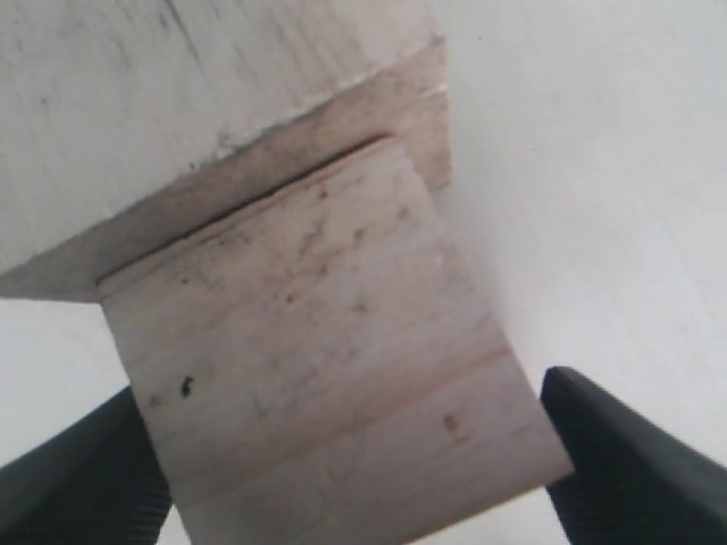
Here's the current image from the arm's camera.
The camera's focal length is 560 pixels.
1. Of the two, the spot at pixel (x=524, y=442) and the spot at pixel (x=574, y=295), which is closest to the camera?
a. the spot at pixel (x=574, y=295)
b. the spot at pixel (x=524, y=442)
b
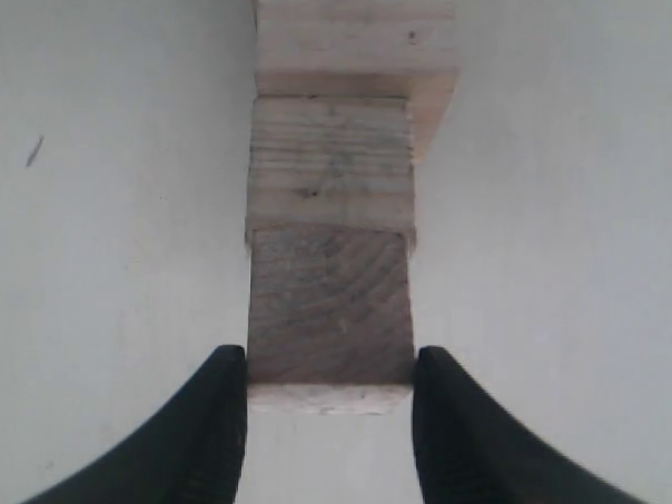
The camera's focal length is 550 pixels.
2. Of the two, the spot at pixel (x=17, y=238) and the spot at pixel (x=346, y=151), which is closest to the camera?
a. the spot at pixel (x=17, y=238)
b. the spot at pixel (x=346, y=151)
b
